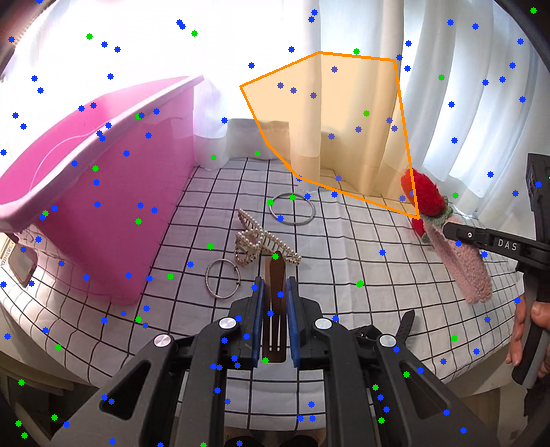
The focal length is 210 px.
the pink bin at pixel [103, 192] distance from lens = 4.8 inches
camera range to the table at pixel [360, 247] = 11.9 inches
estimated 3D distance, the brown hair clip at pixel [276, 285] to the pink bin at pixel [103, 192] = 5.8 inches
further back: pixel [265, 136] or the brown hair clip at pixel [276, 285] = pixel [265, 136]
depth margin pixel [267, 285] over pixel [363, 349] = 1.9 inches
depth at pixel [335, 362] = 2.3 inches
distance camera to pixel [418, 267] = 11.3 inches
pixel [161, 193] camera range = 9.7 inches
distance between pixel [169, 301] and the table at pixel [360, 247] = 10.8 inches
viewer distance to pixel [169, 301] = 8.5 inches
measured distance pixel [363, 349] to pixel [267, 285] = 2.5 inches
